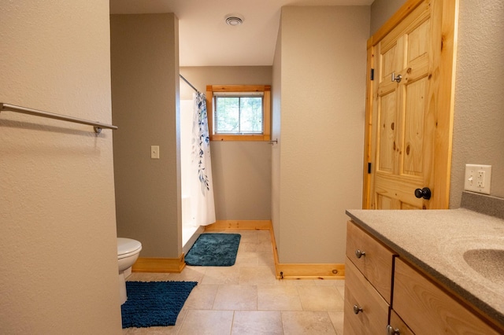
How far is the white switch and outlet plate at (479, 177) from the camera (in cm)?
97.9
